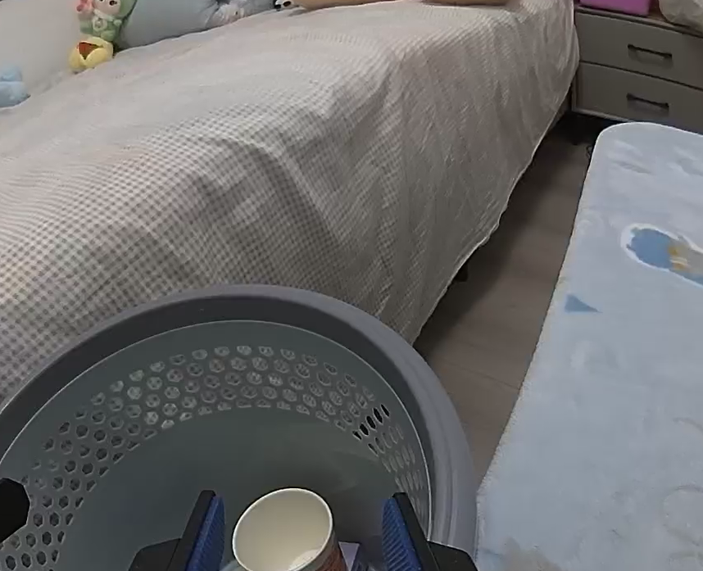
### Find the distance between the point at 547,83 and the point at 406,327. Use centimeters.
73.9

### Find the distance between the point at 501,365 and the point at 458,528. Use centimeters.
67.6

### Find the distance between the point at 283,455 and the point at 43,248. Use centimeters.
22.4

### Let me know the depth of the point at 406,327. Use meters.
0.695

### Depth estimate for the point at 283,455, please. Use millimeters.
332

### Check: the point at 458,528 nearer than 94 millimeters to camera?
no

